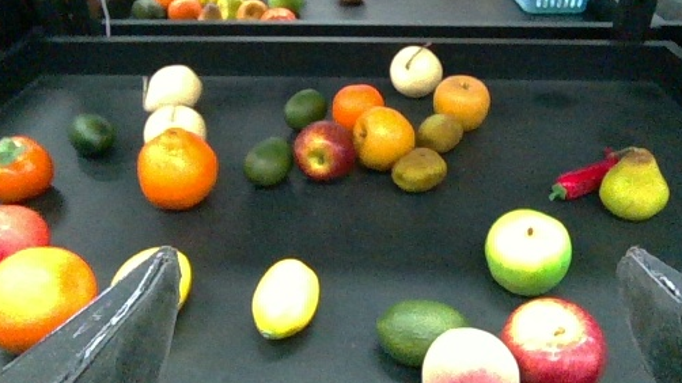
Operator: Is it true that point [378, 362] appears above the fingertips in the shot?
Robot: No.
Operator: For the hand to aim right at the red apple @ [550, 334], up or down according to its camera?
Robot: Down.
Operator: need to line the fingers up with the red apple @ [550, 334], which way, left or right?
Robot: Right.
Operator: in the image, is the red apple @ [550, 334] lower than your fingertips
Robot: Yes.
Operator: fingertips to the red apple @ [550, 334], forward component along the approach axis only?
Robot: Around 23.6 cm.
